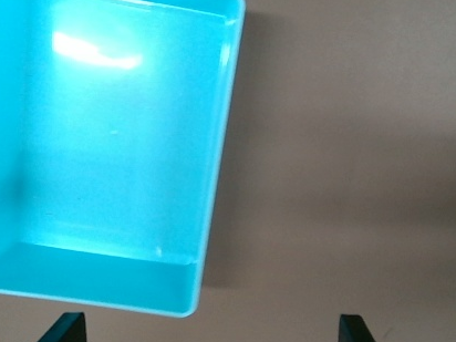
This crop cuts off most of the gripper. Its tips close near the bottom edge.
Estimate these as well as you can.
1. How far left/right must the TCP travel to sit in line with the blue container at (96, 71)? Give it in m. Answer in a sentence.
I'd say 0.150 meters to the left.
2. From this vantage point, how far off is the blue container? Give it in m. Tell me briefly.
Estimated at 0.480 meters.
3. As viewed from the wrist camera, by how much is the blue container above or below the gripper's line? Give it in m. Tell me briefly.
Should be 0.152 meters up.
